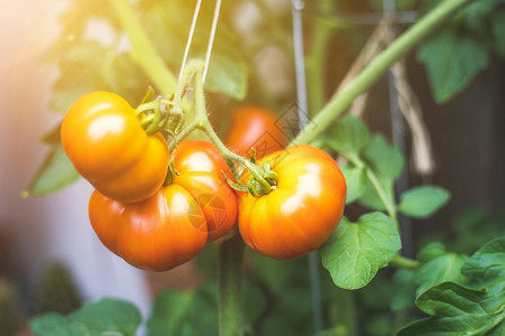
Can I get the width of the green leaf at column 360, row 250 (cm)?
Somewhere near 3.6 cm.
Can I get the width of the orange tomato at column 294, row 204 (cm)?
Somewhere near 6.8 cm.
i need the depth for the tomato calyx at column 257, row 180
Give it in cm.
Roughly 45.0 cm from the viewpoint.
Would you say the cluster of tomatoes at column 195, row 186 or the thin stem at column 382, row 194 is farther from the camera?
It would be the thin stem.
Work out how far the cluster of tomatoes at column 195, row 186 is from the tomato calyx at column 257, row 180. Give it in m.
About 0.035 m.
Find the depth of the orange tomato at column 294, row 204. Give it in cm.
Estimated at 44.8 cm.
